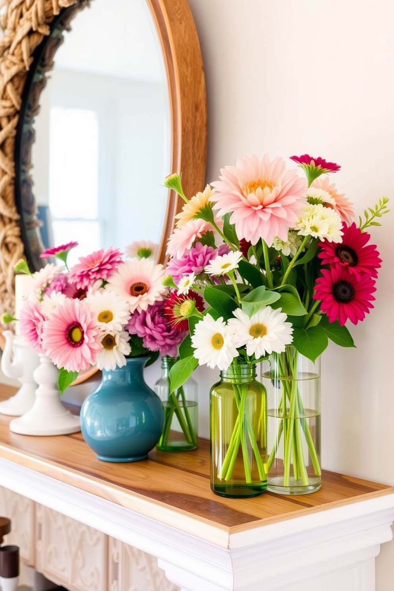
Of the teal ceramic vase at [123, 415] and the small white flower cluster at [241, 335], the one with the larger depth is the teal ceramic vase.
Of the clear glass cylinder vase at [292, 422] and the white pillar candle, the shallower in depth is the clear glass cylinder vase.
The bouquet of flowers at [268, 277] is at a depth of 1.27 meters.
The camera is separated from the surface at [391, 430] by 1.33 meters.
